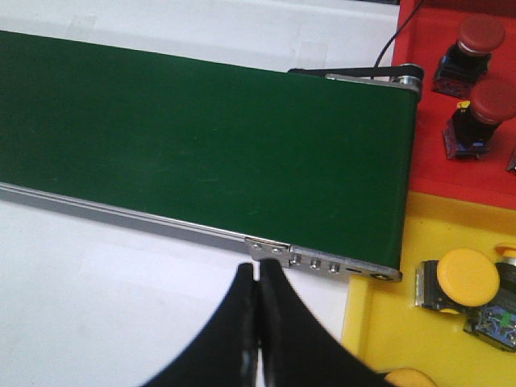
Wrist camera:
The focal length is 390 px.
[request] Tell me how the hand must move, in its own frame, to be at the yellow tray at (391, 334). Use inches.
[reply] Shift 4.2 inches right, 6.0 inches down and 6.1 inches forward.
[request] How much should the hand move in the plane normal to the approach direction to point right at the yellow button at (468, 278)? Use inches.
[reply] Shift 5.3 inches right and 3.0 inches down.
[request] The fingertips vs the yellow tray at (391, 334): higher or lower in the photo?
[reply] The fingertips are higher in the photo.
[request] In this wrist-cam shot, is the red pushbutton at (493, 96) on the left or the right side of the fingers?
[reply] Right, no doubt.
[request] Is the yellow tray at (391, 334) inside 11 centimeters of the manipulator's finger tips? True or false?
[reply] False.
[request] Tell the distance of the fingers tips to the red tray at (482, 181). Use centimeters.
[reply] 31.8 centimeters in a straight line.
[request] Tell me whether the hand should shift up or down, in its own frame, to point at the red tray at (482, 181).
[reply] For pointing at the red tray at (482, 181), the required vertical shift in the gripper's own frame is down.
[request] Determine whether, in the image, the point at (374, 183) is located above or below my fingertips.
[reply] The point at (374, 183) appears above the fingertips in the image.
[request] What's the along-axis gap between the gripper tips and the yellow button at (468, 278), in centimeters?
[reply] Around 11.9 centimeters to go.
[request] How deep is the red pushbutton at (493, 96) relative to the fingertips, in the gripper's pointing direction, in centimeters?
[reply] That'd be 20.6 centimeters.
